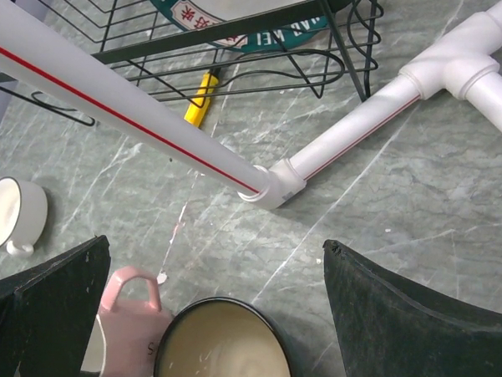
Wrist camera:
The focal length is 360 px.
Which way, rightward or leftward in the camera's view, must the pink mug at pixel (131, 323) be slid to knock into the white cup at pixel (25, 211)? leftward
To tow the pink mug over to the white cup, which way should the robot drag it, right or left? left
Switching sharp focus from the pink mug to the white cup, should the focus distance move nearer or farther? farther
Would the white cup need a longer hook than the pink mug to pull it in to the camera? yes
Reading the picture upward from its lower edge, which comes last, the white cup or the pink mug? the white cup
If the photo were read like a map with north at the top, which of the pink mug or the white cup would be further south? the pink mug
